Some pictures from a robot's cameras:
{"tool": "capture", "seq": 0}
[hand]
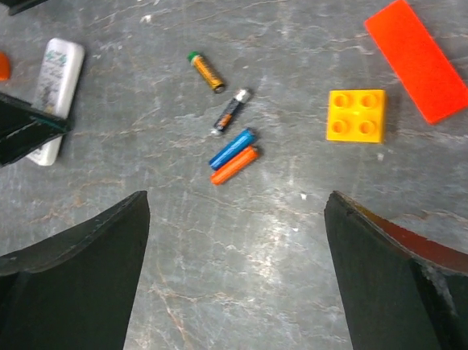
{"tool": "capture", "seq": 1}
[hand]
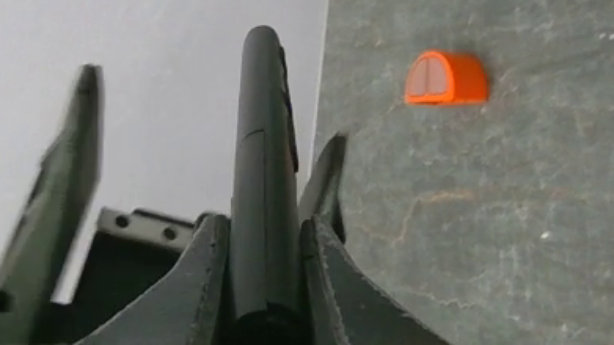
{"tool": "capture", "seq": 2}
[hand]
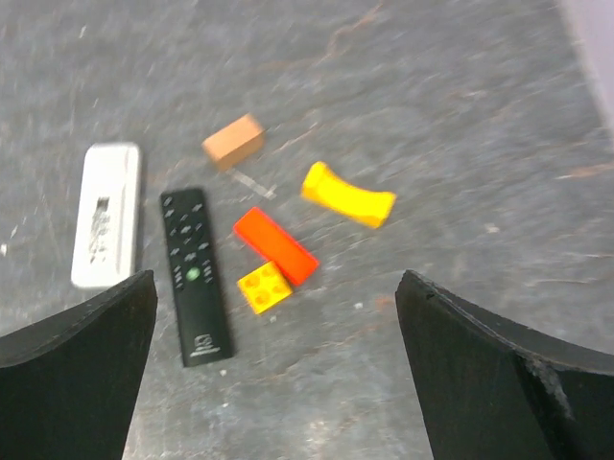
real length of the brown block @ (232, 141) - 54 mm
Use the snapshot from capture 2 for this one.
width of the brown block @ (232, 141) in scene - 34 mm
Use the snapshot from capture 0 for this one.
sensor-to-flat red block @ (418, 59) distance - 201 mm
